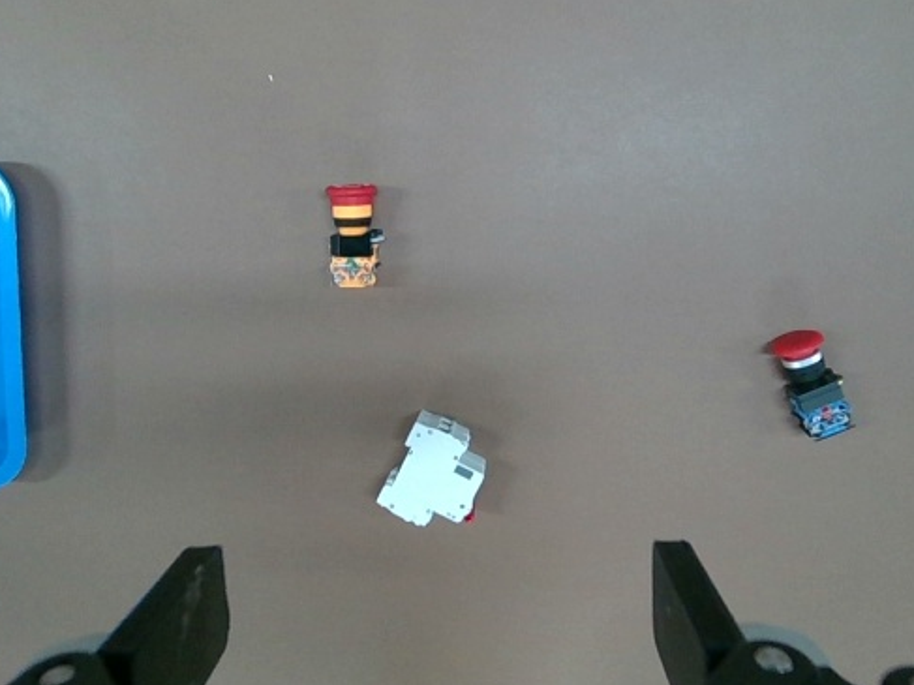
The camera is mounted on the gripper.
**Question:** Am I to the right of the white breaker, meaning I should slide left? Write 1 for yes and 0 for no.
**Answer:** 1

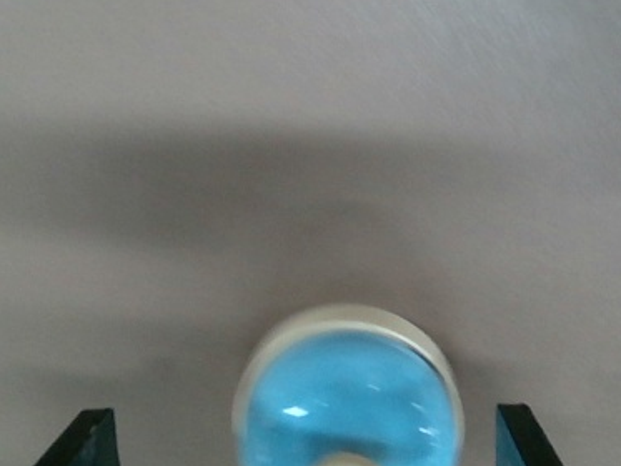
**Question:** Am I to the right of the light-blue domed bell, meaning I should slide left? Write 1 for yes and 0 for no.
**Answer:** 0

